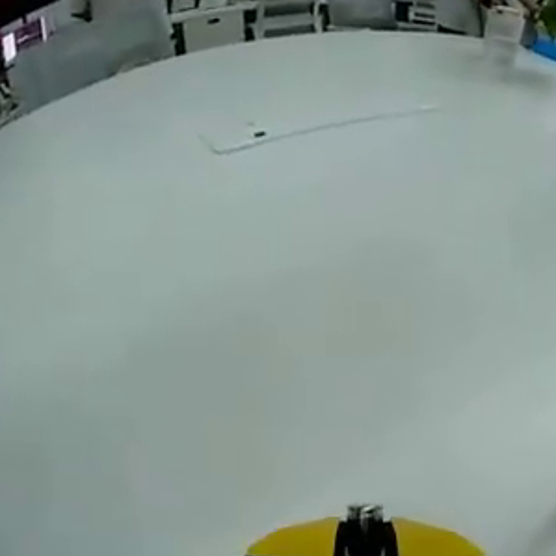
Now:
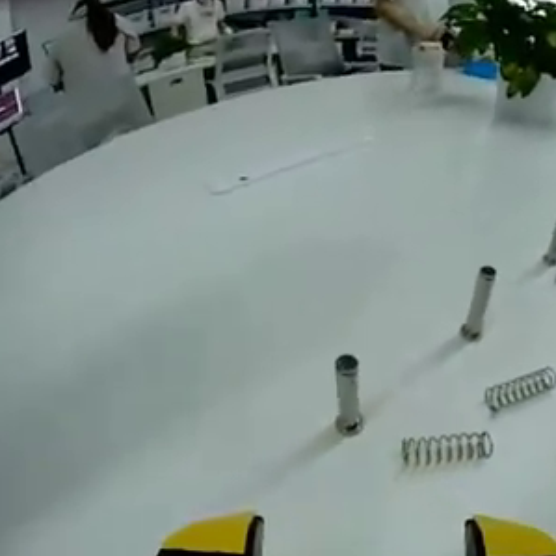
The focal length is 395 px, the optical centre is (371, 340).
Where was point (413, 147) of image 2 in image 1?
[494, 126]
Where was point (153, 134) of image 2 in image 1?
[169, 69]
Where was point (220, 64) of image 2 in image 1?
[262, 7]
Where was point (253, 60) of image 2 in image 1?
[299, 8]
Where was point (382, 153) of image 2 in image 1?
[454, 127]
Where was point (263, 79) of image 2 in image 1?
[307, 27]
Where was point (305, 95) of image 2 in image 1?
[355, 45]
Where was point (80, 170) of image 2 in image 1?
[75, 107]
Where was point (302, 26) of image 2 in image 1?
out of view
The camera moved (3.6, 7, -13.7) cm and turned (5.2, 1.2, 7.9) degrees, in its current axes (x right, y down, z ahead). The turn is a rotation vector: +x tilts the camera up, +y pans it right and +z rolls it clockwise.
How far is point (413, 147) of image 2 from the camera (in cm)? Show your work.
In image 1: (494, 126)
Lens distortion: too large to triangulate
Estimated depth ≈ 56.0 cm
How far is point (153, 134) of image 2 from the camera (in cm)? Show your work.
In image 1: (169, 69)
Lens distortion: too large to triangulate
Estimated depth ≈ 72.0 cm
